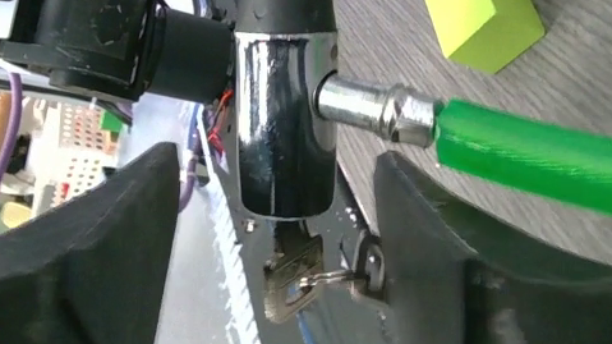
| the lime-green block at pixel x=486, y=21 depth estimate | 170 mm |
| the lime-green block at pixel x=486, y=21 lateral side | Right |
